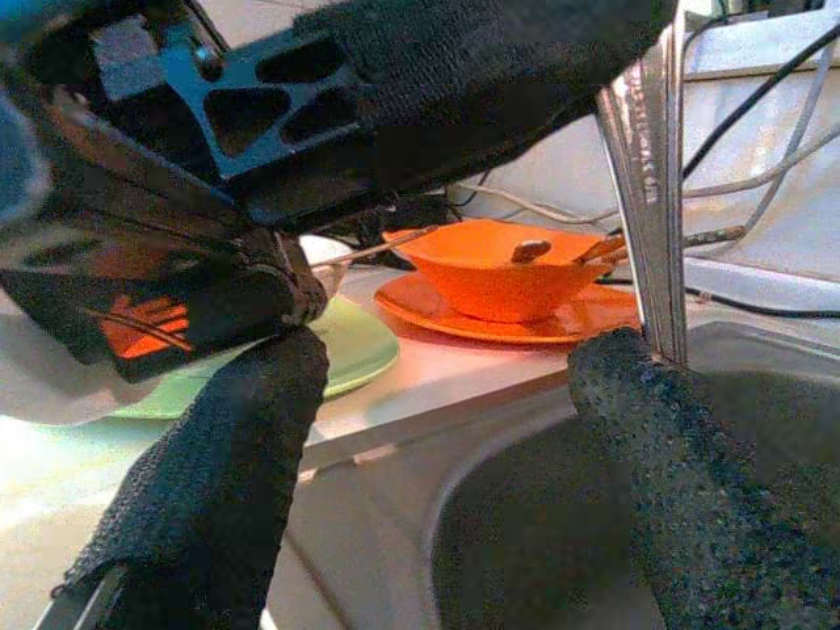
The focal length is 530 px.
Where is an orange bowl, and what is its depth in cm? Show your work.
Pixel: (546, 281)
Edge pixels: (408, 258), (586, 285)
Apparent span = sqrt((586 - 408)^2 + (285 - 258)^2) = 180 px
True span: about 13.1 cm
Depth = focal length * true span / apparent span = 530 * 13.1 / 180 = 38.6 cm
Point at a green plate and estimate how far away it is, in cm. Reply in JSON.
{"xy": [362, 348], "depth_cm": 31.8}
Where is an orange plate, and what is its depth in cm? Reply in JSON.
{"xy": [599, 309], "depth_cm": 40.1}
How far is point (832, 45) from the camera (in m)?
0.370
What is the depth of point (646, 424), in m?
0.076
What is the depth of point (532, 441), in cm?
27.0
